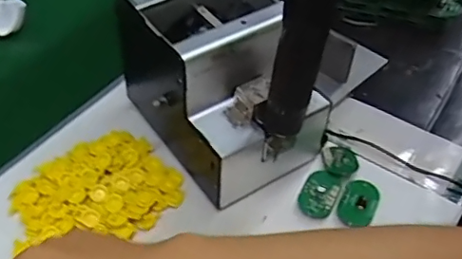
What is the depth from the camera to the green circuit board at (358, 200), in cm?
52.0
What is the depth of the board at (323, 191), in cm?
52.5
